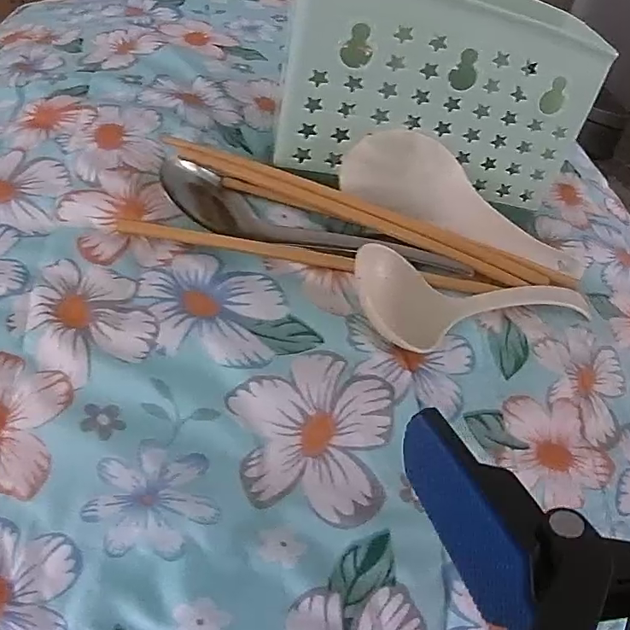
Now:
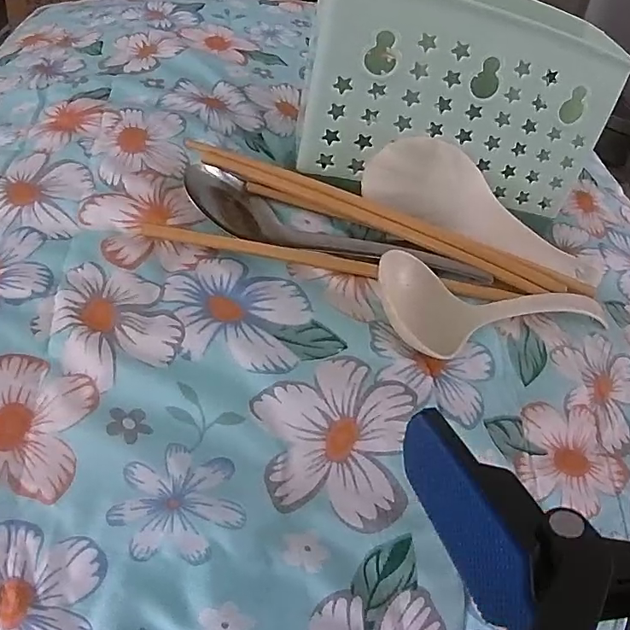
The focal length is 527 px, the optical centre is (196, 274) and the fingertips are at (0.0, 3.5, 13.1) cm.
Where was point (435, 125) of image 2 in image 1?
[413, 117]
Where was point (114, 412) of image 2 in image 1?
[89, 408]
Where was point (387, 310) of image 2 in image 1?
[364, 304]
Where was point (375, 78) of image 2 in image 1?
[351, 71]
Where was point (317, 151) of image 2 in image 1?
[294, 145]
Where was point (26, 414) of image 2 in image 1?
[2, 411]
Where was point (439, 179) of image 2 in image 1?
[417, 172]
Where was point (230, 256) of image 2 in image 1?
[205, 251]
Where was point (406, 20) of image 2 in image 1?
[382, 13]
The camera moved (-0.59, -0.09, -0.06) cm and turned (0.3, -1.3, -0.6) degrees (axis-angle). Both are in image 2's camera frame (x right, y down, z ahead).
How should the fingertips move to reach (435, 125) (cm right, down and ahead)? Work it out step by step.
In image 1: (413, 117)
Lens distortion: too large to triangulate
Depth ≈ 25.3 cm
Right of the camera ≈ 12.8 cm
Down from the camera ≈ -8.0 cm
From the fingertips = (right, down, depth) - fingertips = (12.8, -8.0, 25.3) - (0.0, 3.5, 13.1) = (12.8, -11.5, 12.2) cm
Would the fingertips close on that exact spot? no
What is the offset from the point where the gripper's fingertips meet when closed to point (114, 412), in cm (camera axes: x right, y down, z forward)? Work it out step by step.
In image 1: (89, 408)
Lens distortion: too large to triangulate
Depth ≈ 20.1 cm
Right of the camera ≈ -3.2 cm
Down from the camera ≈ 5.5 cm
From the fingertips = (right, down, depth) - fingertips = (-3.2, 5.5, 20.1) - (0.0, 3.5, 13.1) = (-3.2, 2.0, 7.0) cm
Would the fingertips close on that exact spot? no
